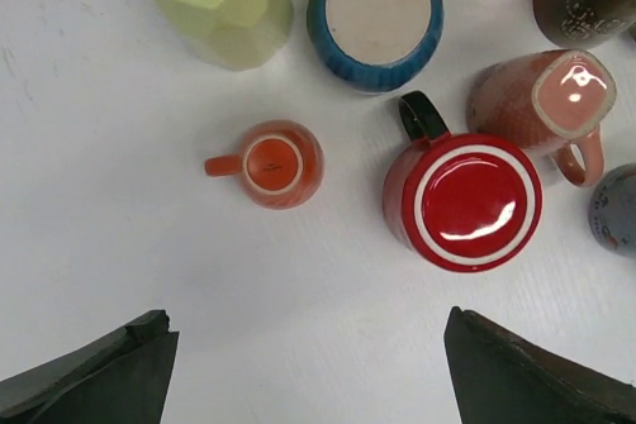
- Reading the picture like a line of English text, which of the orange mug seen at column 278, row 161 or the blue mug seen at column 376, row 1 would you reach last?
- The blue mug
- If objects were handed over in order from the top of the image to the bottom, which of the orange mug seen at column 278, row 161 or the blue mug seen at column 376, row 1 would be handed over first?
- The blue mug
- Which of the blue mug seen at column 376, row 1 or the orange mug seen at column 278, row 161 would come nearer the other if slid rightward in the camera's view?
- The orange mug
